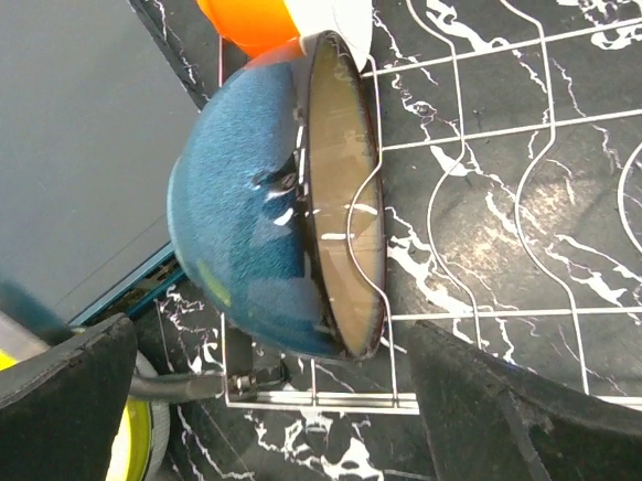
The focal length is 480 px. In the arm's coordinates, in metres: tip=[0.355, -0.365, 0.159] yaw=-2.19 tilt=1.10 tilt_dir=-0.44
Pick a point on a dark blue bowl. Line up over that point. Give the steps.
Dark blue bowl: at (249, 221)
Going straight down, the gripper lands at: (274, 326)
Offset right in the image ≈ 0.000 m
Offset up in the image ≈ 0.029 m
Image right, in the arm's axes = (cos(yaw), sin(yaw)) = (cos(-2.19), sin(-2.19)) = (-0.580, -0.814)
Image up, in the arm's axes = (-sin(yaw), cos(yaw)) = (0.814, -0.580)
Move = offset right × image right + offset up × image up = 0.000 × (-0.580, -0.814) + 0.029 × (0.814, -0.580) = (0.024, -0.017) m
Target = tip + move = (0.355, -0.365) + (0.024, -0.017) = (0.379, -0.382) m
Distance to move = √(0.024² + (-0.017)²) = 0.029 m
Lined up already (within 0.02 m)? 0.029 ≥ 0.02, so no
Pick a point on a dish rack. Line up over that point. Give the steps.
Dish rack: at (525, 132)
Going straight down, the gripper lands at: (274, 326)
Offset right in the image ≈ 0.100 m
Offset up in the image ≈ 0.109 m
Image right, in the arm's axes = (cos(yaw), sin(yaw)) = (cos(-2.19), sin(-2.19)) = (-0.580, -0.814)
Image up, in the arm's axes = (-sin(yaw), cos(yaw)) = (0.814, -0.580)
Move = offset right × image right + offset up × image up = 0.100 × (-0.580, -0.814) + 0.109 × (0.814, -0.580) = (0.031, -0.145) m
Target = tip + move = (0.355, -0.365) + (0.031, -0.145) = (0.386, -0.510) m
Distance to move = √(0.031² + (-0.145)²) = 0.148 m
Lined up already (within 0.02 m)? 0.148 ≥ 0.02, so no
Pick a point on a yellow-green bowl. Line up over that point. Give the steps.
Yellow-green bowl: at (129, 452)
Going straight down, the gripper lands at: (274, 326)
Offset right in the image ≈ -0.095 m
Offset up in the image ≈ -0.055 m
Image right, in the arm's axes = (cos(yaw), sin(yaw)) = (cos(-2.19), sin(-2.19)) = (-0.580, -0.814)
Image up, in the arm's axes = (-sin(yaw), cos(yaw)) = (0.814, -0.580)
Move = offset right × image right + offset up × image up = -0.095 × (-0.580, -0.814) + (-0.055) × (0.814, -0.580) = (0.010, 0.109) m
Target = tip + move = (0.355, -0.365) + (0.010, 0.109) = (0.365, -0.256) m
Distance to move = √(0.010² + 0.109²) = 0.109 m
Lined up already (within 0.02 m)? 0.109 ≥ 0.02, so no
